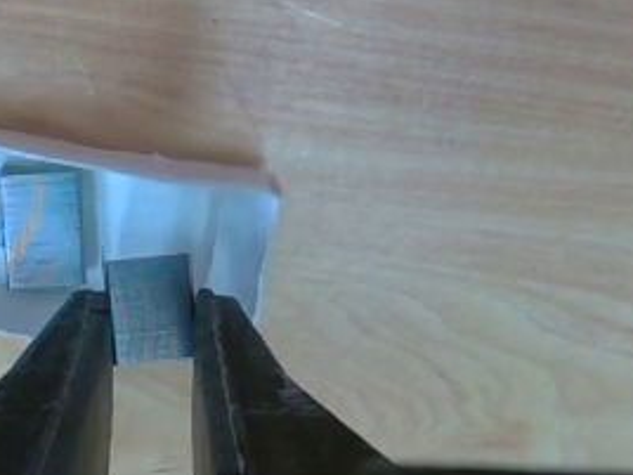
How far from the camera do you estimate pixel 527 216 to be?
17.7cm

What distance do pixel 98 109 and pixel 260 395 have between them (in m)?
0.07

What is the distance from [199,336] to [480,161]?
0.218ft

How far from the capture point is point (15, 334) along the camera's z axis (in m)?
0.17

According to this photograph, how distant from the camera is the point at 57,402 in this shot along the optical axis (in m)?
0.10

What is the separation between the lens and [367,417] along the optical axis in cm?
18.4

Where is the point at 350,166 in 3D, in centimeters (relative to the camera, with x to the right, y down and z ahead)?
(0.5, -1.2, 16.8)

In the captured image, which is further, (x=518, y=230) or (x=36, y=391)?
(x=518, y=230)

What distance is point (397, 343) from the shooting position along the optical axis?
0.18m

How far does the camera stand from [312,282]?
6.84 inches

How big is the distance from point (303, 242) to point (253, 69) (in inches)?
1.19

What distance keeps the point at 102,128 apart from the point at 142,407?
0.05m

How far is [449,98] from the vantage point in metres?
0.17

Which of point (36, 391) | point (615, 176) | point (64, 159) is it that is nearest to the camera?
point (36, 391)

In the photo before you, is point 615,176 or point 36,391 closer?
point 36,391

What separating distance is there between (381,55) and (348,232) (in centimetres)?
3.0

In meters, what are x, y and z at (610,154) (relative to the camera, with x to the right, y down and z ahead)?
(0.047, -0.014, 0.176)

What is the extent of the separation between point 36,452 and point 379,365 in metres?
0.10

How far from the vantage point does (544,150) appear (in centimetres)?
17.3

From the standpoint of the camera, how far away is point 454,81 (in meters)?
0.17

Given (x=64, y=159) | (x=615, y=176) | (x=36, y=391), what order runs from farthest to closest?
(x=615, y=176)
(x=64, y=159)
(x=36, y=391)

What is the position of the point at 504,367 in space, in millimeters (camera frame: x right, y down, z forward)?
(32, 23, 186)

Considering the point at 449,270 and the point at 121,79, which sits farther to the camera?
the point at 449,270
